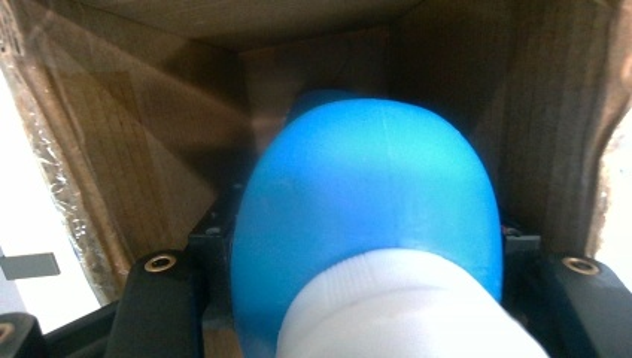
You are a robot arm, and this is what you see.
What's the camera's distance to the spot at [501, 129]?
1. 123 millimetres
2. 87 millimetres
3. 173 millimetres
2
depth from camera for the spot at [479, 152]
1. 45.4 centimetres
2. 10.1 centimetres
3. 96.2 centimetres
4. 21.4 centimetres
2
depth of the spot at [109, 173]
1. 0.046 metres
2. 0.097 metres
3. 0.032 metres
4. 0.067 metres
4
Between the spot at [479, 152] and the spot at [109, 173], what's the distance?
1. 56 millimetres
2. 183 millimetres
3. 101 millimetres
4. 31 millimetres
3
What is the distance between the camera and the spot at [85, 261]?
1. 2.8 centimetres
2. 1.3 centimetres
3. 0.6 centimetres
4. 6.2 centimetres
4
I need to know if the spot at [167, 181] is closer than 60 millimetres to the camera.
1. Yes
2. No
2
